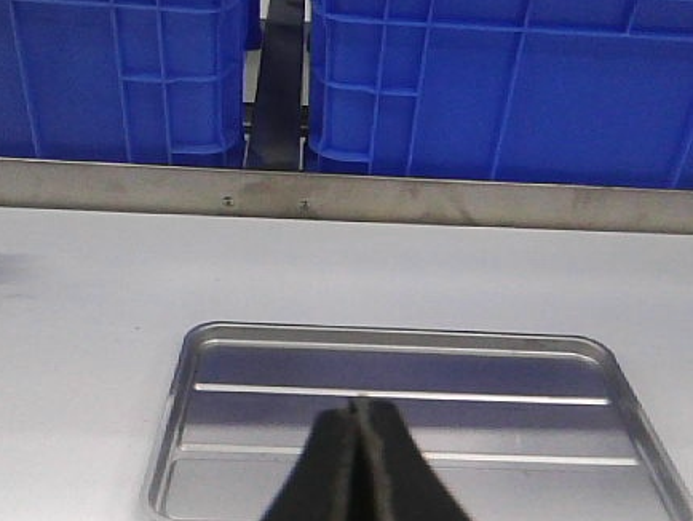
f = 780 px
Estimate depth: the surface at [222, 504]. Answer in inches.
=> ~13.3 in
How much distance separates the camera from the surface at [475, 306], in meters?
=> ~0.494 m
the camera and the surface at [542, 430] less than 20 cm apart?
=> Nope
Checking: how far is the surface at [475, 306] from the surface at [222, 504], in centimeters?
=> ~21.9 cm
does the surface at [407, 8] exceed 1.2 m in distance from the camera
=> Nope
